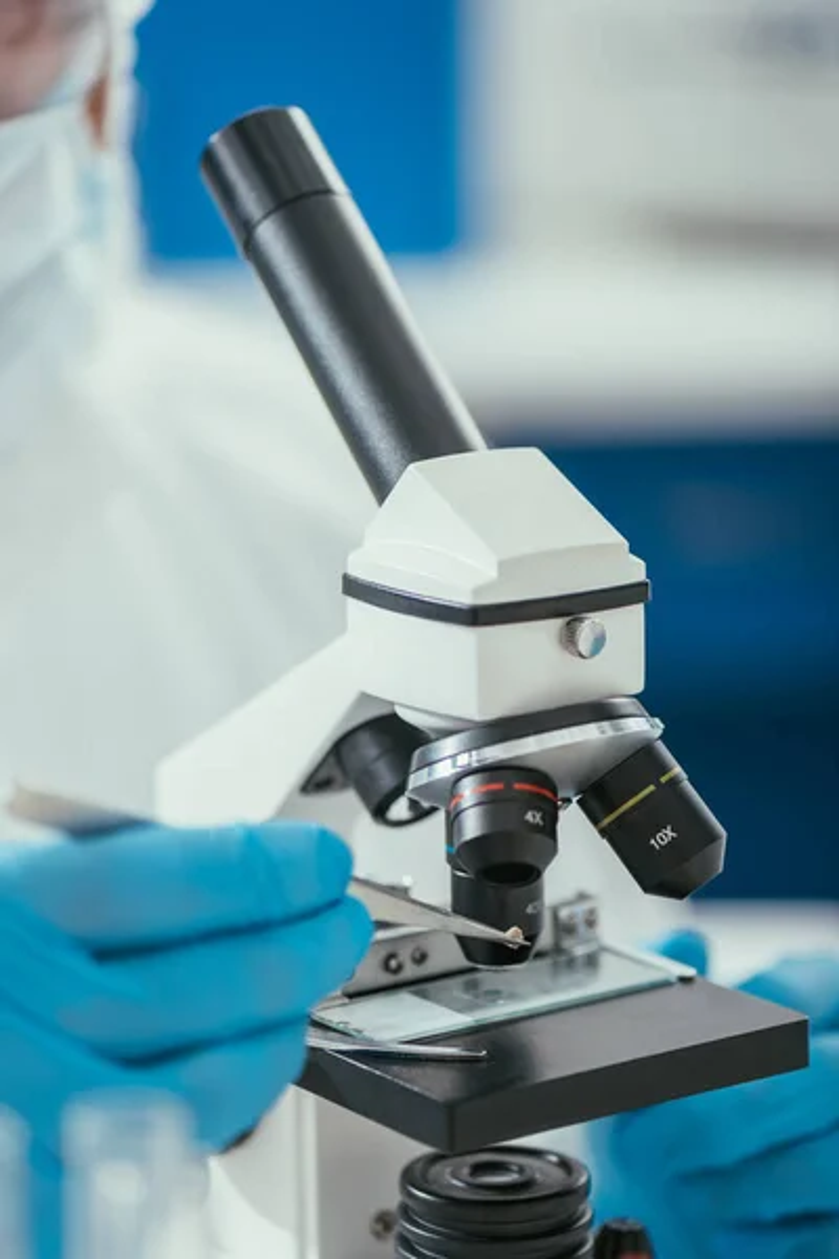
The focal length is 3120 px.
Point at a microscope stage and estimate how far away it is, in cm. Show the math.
Location: (569, 1064)
Opposite edges: (300, 1085), (804, 1027)
Apparent size = sqrt((804 - 300)^2 + (1085 - 1027)^2) = 507 px
True size ≈ 11.4 cm
Depth = focal length * true size / apparent size = 3120 * 11.4 / 507 = 70.2 cm
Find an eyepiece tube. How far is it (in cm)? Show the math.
Location: (336, 294)
Opposite edges: (240, 118), (424, 458)
Apparent size = sqrt((424 - 240)^2 + (458 - 118)^2) = 387 px
True size ≈ 9.3 cm
Depth = focal length * true size / apparent size = 3120 * 9.3 / 387 = 75.0 cm
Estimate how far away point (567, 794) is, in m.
0.697
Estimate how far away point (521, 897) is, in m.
0.690
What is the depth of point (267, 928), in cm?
66.1
